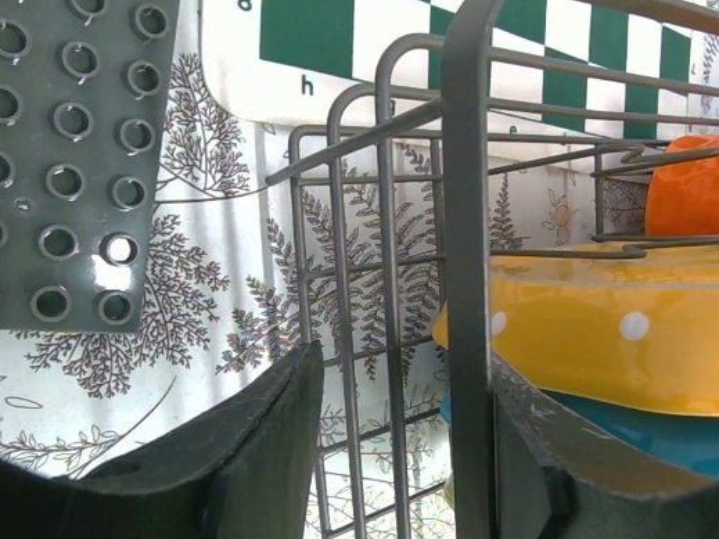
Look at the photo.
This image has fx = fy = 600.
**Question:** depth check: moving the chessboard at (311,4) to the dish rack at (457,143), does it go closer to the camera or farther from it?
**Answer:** closer

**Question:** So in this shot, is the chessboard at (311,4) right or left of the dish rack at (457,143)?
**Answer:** left

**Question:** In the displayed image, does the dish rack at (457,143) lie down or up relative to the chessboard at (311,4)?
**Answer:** down

